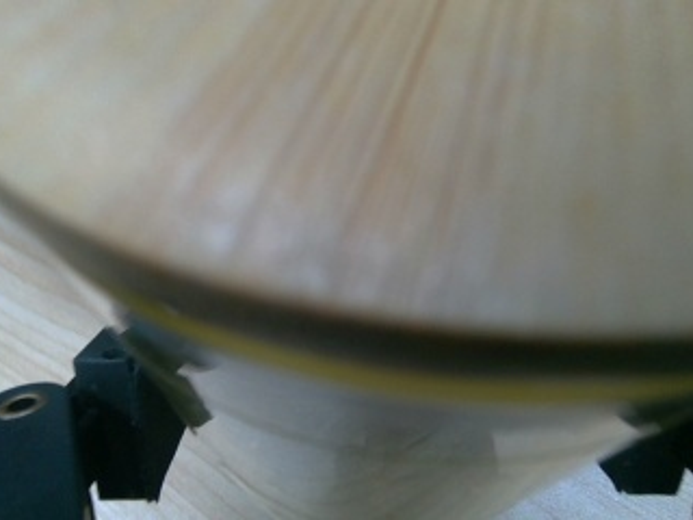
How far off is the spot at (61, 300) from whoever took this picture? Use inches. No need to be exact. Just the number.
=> 8
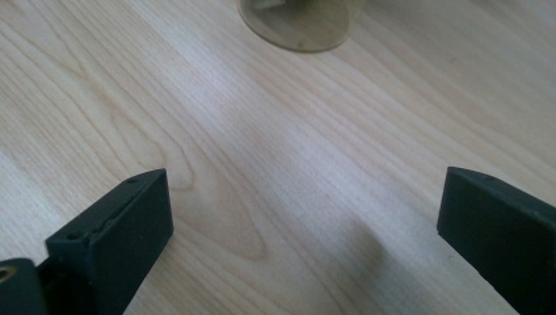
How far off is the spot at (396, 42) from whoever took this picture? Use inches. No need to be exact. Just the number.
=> 6
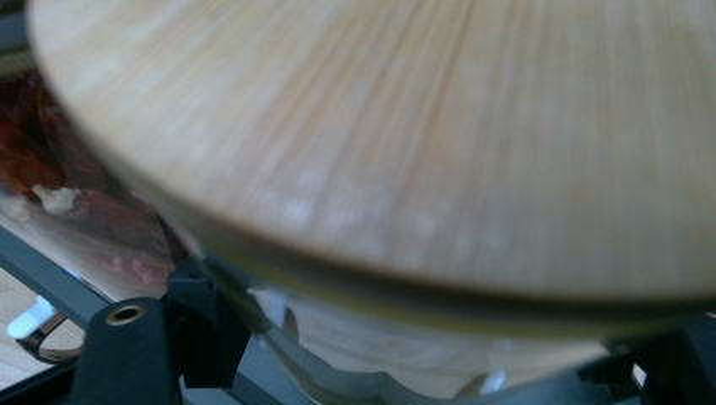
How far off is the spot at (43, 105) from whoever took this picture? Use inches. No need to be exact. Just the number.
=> 3
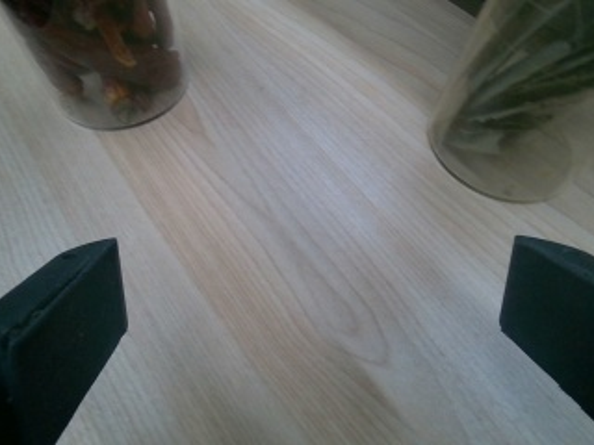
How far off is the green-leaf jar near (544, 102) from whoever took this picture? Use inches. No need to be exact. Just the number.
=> 5
